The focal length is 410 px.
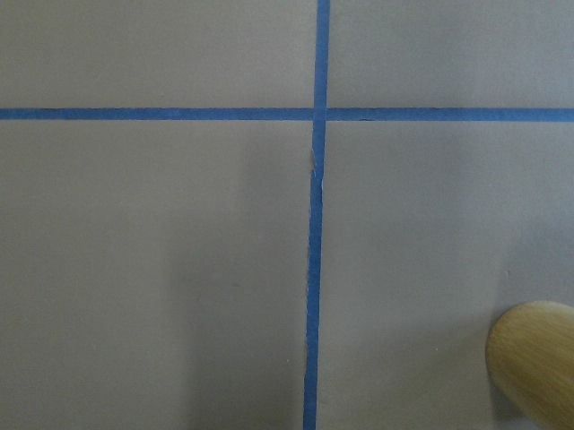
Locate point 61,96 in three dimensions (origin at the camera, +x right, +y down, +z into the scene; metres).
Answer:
(-0.195, -0.101, 0.356)

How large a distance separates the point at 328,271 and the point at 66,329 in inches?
8.87

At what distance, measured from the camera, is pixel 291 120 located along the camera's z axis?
334 millimetres

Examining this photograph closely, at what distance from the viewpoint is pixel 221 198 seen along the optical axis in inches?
13.31

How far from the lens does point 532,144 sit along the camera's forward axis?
0.314 m

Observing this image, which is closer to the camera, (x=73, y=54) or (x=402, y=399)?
(x=402, y=399)

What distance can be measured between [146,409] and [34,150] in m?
0.240

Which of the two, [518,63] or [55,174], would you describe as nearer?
[518,63]

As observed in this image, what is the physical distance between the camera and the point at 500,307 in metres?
0.313

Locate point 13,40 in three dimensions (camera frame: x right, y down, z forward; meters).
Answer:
(-0.242, -0.152, 0.363)

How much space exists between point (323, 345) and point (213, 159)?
6.84 inches

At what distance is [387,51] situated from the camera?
0.328 metres

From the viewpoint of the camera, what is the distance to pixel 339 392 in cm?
32.3

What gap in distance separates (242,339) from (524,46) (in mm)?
317

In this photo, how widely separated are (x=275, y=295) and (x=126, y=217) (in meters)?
0.140

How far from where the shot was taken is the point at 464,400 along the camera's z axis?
0.313 metres

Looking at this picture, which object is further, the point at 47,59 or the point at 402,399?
the point at 47,59

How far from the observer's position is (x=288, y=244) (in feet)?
1.086

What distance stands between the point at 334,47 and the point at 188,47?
0.121 m

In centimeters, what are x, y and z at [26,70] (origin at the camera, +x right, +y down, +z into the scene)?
(-22.8, -12.5, 36.0)

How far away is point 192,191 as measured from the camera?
13.42 inches
